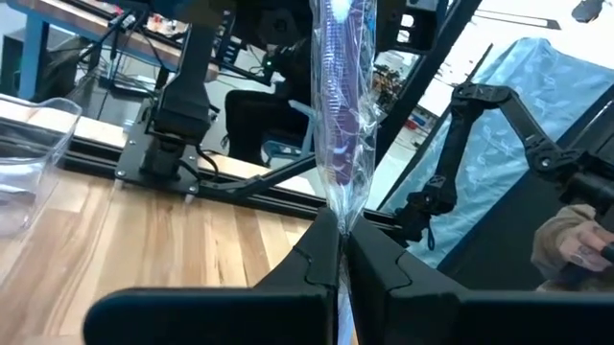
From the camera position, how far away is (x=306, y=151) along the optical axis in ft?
7.278

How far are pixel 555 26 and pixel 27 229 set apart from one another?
4.035 metres

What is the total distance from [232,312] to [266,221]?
0.563 metres

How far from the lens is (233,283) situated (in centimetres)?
42.6

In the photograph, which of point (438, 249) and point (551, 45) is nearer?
point (551, 45)

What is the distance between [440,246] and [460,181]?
507 mm

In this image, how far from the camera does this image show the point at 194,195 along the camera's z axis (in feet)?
1.734

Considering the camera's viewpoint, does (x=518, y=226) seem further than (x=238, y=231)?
Yes

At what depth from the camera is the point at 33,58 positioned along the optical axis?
1233 millimetres

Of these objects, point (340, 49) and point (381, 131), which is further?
point (381, 131)

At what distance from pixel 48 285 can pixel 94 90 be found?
8.237 ft

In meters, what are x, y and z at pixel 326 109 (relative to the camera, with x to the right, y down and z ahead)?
(0.005, -0.020, 0.096)

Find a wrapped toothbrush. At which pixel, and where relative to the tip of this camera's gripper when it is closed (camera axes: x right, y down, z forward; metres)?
(338, 105), offset (-0.001, -0.040, -0.015)

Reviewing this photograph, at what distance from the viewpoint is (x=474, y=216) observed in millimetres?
2156

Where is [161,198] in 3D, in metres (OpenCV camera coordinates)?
(-0.240, 0.039, 0.505)

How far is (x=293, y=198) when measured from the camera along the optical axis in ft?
2.240

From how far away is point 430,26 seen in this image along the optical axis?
0.188 m

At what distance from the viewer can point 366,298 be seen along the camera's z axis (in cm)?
7.1
